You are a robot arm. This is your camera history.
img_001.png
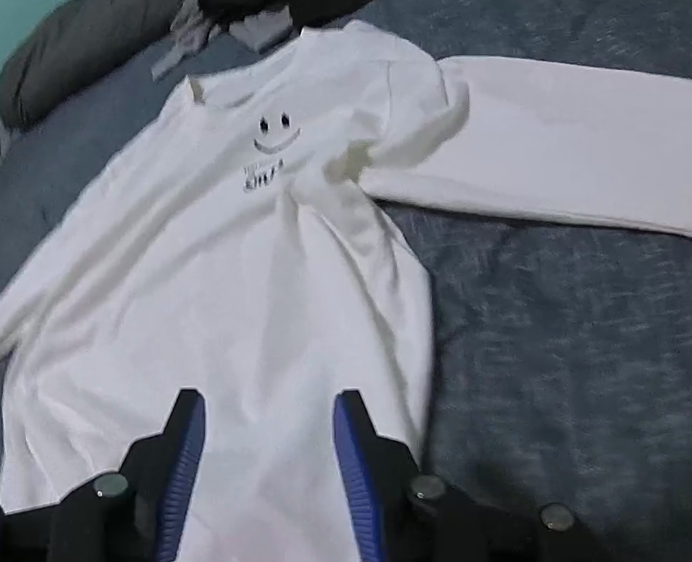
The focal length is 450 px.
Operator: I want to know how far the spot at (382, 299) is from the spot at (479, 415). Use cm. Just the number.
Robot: 8.1
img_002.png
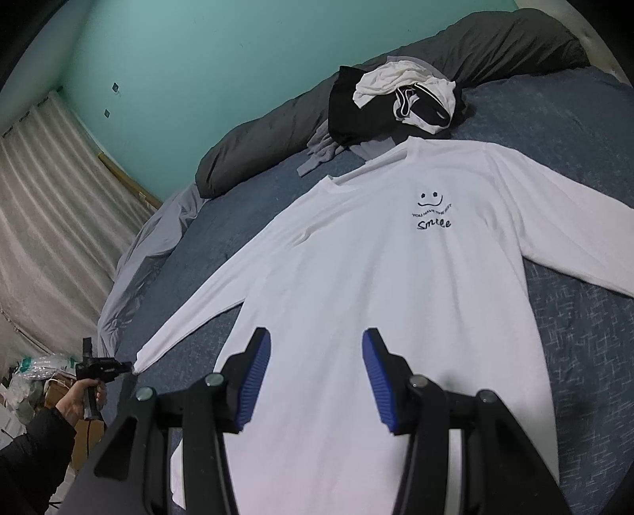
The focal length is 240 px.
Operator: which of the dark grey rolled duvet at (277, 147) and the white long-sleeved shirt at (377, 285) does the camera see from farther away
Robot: dark grey rolled duvet
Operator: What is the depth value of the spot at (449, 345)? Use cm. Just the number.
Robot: 18.3
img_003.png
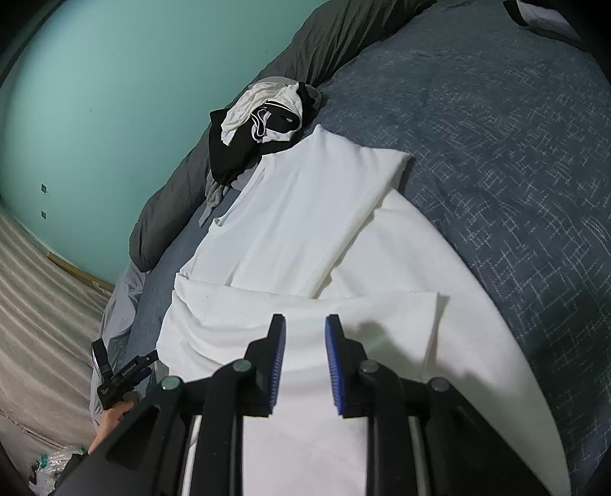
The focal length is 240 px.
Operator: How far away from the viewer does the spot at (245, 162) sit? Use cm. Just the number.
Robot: 54.3
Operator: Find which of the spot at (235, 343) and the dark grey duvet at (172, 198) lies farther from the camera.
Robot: dark grey duvet at (172, 198)
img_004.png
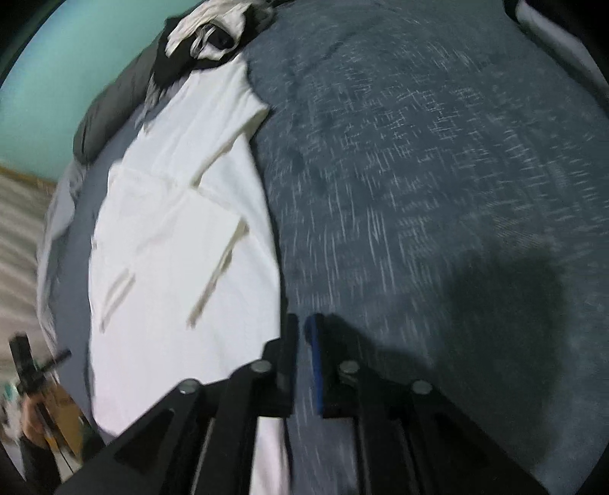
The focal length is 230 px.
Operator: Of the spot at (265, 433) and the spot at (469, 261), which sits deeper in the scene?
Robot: spot at (265, 433)
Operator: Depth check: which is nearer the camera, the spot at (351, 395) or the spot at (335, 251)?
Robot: spot at (351, 395)
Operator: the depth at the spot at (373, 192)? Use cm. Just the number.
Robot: 14.0
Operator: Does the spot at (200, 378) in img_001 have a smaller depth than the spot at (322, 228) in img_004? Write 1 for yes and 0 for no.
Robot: 0
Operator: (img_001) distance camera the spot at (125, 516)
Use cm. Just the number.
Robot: 6.8
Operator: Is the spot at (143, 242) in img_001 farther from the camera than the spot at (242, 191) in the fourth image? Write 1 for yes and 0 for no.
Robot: 1
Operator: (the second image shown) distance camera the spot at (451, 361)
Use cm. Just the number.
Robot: 17.4
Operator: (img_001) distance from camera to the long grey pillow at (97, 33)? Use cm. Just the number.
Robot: 79.6
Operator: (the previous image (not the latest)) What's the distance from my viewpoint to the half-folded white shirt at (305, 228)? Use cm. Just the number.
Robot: 23.3
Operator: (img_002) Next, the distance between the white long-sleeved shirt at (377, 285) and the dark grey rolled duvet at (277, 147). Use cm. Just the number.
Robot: 75.5
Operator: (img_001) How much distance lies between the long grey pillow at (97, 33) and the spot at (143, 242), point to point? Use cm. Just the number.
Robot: 79.6
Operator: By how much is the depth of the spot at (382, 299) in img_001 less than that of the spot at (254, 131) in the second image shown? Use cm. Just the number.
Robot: 64.0
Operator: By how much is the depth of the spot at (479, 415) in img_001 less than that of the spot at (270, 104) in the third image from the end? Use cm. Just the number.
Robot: 79.3
